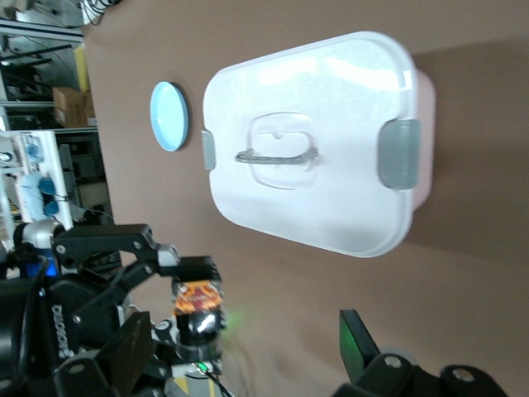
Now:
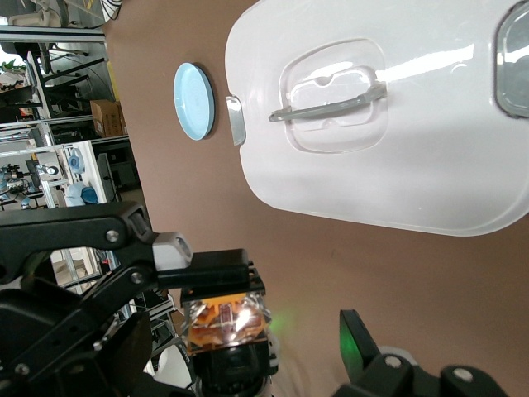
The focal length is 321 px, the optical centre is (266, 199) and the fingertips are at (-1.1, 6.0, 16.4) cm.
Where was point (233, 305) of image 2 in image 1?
[202, 287]
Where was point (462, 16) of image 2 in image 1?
[362, 119]
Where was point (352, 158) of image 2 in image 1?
[293, 194]
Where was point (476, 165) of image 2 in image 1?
[367, 212]
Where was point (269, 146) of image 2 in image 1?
[233, 175]
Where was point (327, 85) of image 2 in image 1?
[280, 140]
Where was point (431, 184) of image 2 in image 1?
[342, 221]
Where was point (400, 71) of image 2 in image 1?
[326, 143]
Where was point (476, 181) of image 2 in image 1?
[367, 222]
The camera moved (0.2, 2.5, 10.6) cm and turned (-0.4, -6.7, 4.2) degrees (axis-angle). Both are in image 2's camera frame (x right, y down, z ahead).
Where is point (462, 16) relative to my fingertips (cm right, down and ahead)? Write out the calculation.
Match in image 1: (362, 119)
Lens distortion: small
With the camera's turn undone = (362, 119) rotated by (0.4, 6.7, -4.2) degrees = (398, 105)
Disparity in y = 105 − 16 = 89 px
Pixels from centre = 105 − 199 = -94 px
Depth = (focal length × move down − pixels from centre × move ahead) / disparity = (321 × 2.5 − (-94) × 10.6) / 89 = (802.5 − (-996.4)) / 89 = 1798.9 / 89 = 20.2 cm
Right of the camera ≈ 12.5 cm
Down from the camera ≈ -11.7 cm
From the fingertips = (right, down, depth) − fingertips = (12.5, -11.7, 20.2) − (-1.1, 6.0, 16.4) = (13.6, -17.7, 3.8) cm
Between the fingers? no
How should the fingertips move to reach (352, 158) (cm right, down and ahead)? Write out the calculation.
Match in image 1: (293, 194)
Lens distortion: small
With the camera's turn undone = (293, 194) rotated by (0.4, 6.7, -4.2) degrees = (331, 188)
Disparity in y = 188 − 158 = 30 px
Pixels from centre = 188 − 199 = -11 px
Depth = (focal length × move down − pixels from centre × move ahead) / disparity = (321 × 2.5 − (-11) × 10.6) / 30 = (802.5 − (-116.6)) / 30 = 919.1 / 30 = 30.6 cm
Right of the camera = (x − centre x) × depth / focal length = (352 − 266) × 30.6 / 321 = 8.2 cm
Down from the camera = (y − centre y) × depth / focal length = (158 − 199) × 30.6 / 321 = -3.9 cm
From the fingertips = (right, down, depth) − fingertips = (8.2, -3.9, 30.6) − (-1.1, 6.0, 16.4) = (9.3, -9.9, 14.2) cm
Between the fingers? no
